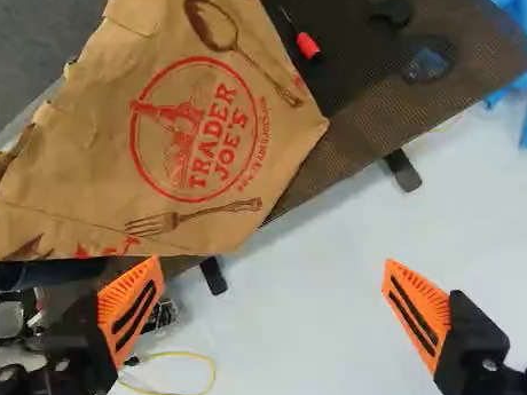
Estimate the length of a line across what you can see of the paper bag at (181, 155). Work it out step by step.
Physical size ~ 32.1 cm
Opposite edges: (65, 75), (267, 214)
Size in the image = sqrt((267 - 65)**2 + (214 - 75)**2) = 245 px
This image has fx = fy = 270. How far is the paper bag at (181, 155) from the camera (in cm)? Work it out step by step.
Depth = focal length * physical size / size in the image = 270 * 32.1 / 245 = 35.4 cm
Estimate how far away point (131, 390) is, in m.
1.281
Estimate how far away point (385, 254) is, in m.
1.018
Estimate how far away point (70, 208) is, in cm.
27.6
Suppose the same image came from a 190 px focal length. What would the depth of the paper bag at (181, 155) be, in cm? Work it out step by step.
Depth = focal length * physical size / size in the image = 190 * 32.1 / 245 = 24.9 cm
